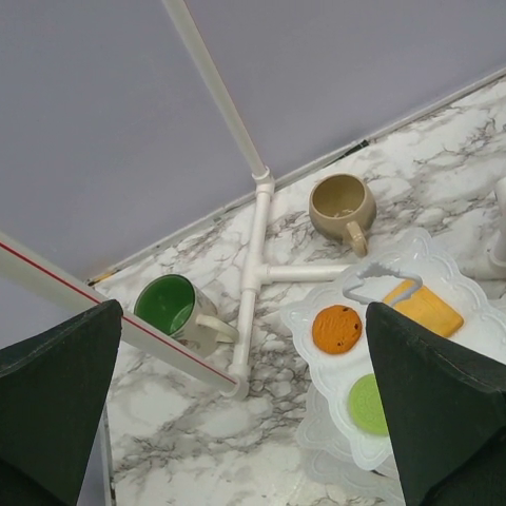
Rotating the picture 90 degrees counterclockwise, which would sit farther right, the green macaron or the tan mug at pixel x=332, y=208?
Answer:
The green macaron.
In a y-up frame laid over the photo, is the y component of the offset vector from the green-lined mug at pixel x=177, y=308 toward the tan mug at pixel x=332, y=208 negative or positive?
Answer:
Positive.
If the arm adds an item to the left end of the row formed by the green-lined mug at pixel x=177, y=308 and the green macaron, which one does it go next to, the green-lined mug at pixel x=177, y=308 or the green macaron?
Answer:
The green-lined mug.
Where should a robot be, left or right of the green macaron, to pull it away from the side edge of the picture it's nearest?
Answer:
Left.
If you faced the camera, which of your ears, right or left, would be farther from the tan mug at pixel x=332, y=208?
Answer:
Right.
If things can only be pushed leftward in the camera's view, which of the tan mug at pixel x=332, y=208 or the green-lined mug at pixel x=177, y=308 should be pushed to widen the gap between them?
Answer:
The green-lined mug.
